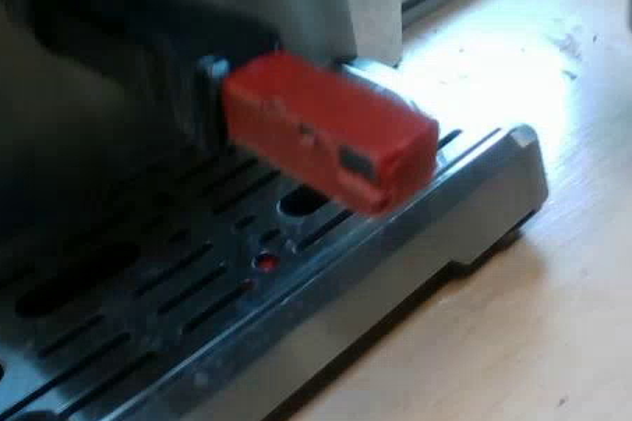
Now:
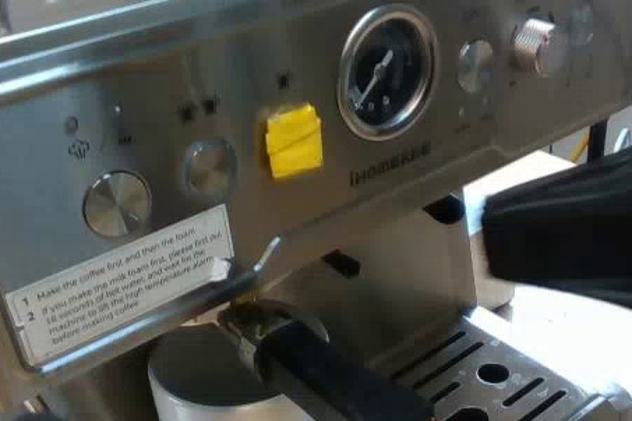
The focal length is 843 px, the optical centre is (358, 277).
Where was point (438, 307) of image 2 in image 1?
[307, 47]
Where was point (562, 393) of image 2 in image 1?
[459, 132]
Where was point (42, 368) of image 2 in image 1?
out of view
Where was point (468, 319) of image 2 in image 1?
[347, 67]
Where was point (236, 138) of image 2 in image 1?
out of view
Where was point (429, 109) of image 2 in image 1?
out of view
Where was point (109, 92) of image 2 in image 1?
out of view
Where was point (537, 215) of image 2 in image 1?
out of view
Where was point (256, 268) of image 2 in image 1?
out of view
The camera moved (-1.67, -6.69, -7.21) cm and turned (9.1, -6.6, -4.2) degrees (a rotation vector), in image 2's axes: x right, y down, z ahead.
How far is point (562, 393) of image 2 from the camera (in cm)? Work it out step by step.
In image 1: (459, 132)
Lens distortion: small
Corrected for the turn = (459, 132) rotated by (-9.1, 6.6, 4.2) degrees = (563, 277)
Disparity in y = 277 - 393 = -116 px
Pixels from centre = 277 - 277 = 0 px
Depth = (focal length * move down - pixels from centre * move ahead) / disparity = (843 * (-6.69) - 0 * (-7.21)) / (-116) = (-5639.67 - 0) / (-116) = -5639.67 / (-116) = 48.6 cm
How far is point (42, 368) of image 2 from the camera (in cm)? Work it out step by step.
In image 1: out of view, so can't triangulate
Depth ~ 24.3 cm
